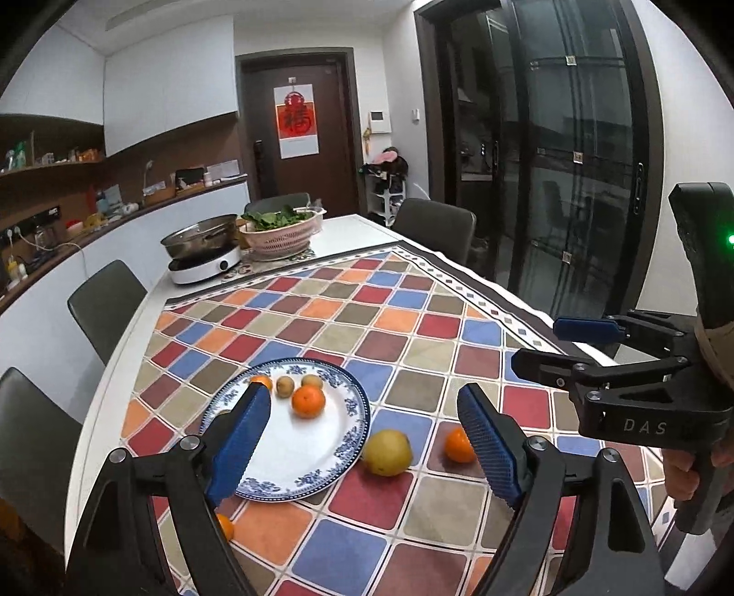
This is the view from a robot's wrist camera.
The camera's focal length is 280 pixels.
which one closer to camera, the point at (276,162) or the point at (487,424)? The point at (487,424)
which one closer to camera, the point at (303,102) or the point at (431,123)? The point at (431,123)
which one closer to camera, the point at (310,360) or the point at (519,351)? The point at (519,351)
